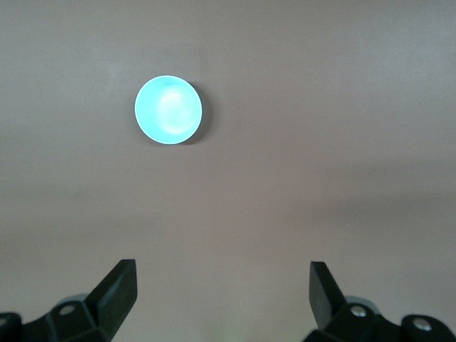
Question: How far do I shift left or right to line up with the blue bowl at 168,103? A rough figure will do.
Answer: 0.13 m left

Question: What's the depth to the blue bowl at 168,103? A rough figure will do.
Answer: 0.55 m

